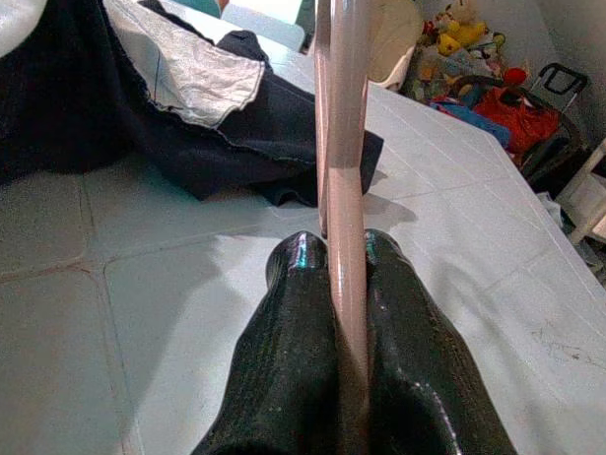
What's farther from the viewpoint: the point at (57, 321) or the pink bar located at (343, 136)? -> It's the point at (57, 321).
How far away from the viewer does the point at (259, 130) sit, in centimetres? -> Estimated at 24.8 centimetres.
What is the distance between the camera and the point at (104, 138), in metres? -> 0.205 metres from the camera.
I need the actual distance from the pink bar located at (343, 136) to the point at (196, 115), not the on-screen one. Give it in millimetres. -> Just about 152 millimetres.
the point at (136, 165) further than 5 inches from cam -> yes
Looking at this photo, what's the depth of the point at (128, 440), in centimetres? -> Around 12.3 centimetres.
